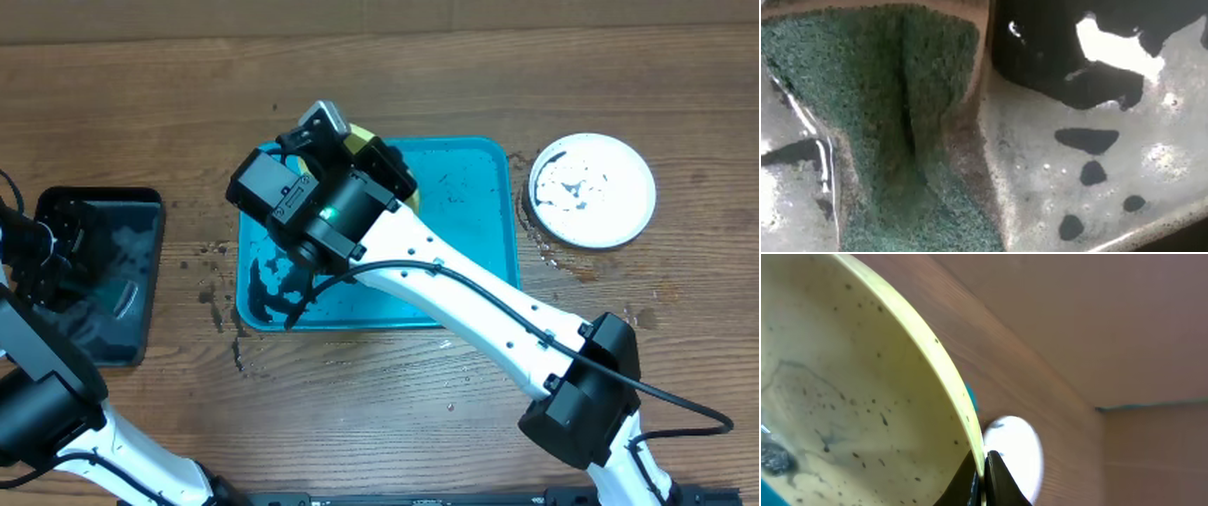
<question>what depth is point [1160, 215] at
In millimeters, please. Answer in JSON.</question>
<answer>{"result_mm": 167}</answer>
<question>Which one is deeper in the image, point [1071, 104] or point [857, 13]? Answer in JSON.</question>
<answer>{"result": "point [1071, 104]"}</answer>
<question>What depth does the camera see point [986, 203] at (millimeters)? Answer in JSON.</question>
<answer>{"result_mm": 132}</answer>
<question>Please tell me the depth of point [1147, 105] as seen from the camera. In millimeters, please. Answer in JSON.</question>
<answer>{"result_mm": 144}</answer>
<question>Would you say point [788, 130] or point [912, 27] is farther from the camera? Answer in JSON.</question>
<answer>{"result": "point [788, 130]"}</answer>
